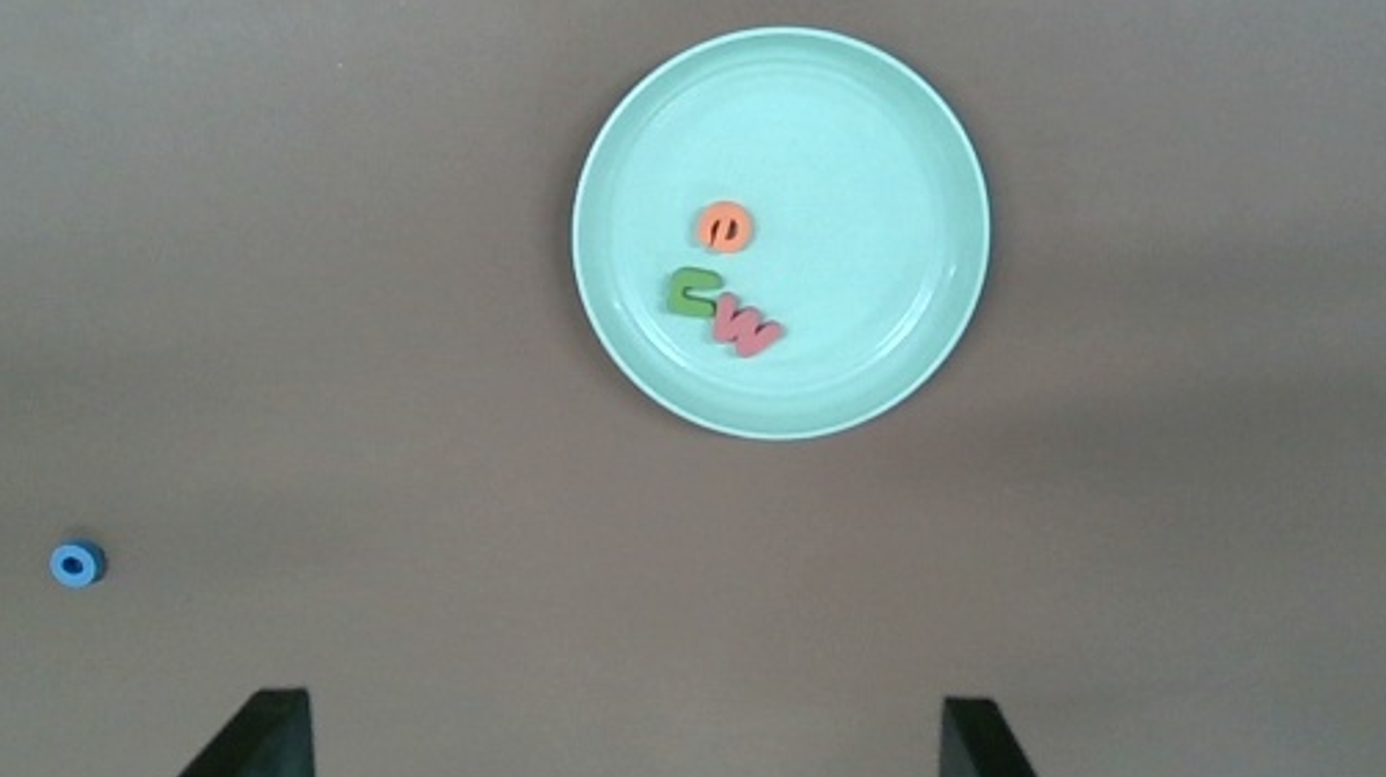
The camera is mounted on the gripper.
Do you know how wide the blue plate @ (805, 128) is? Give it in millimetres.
198 millimetres
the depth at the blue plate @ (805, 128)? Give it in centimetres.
51.6 centimetres
